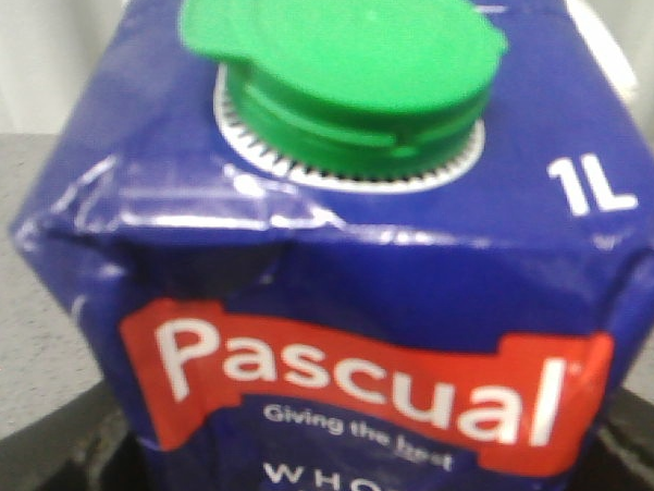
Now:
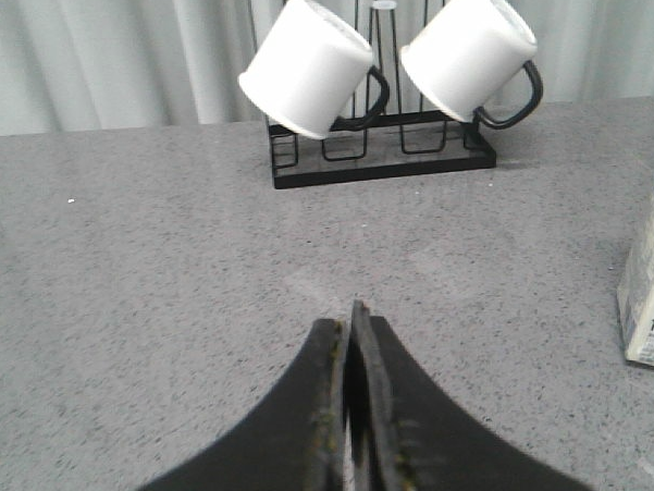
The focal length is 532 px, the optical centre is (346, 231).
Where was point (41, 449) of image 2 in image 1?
out of view
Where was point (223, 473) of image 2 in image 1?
on the gripper
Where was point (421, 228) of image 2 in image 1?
hidden
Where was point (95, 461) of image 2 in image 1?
out of view
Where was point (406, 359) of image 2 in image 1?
on the gripper
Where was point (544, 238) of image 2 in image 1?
hidden
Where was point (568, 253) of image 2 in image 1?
hidden
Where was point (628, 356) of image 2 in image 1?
out of view
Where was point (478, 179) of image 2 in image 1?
hidden
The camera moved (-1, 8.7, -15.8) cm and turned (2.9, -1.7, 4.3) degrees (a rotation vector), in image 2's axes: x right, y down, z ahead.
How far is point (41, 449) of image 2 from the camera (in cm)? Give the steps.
Match in image 1: out of view, so can't triangulate
Depth ≈ 29.3 cm
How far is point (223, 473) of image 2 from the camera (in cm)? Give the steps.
Match in image 1: it moves with the camera, so can't triangulate
Depth ≈ 6.2 cm
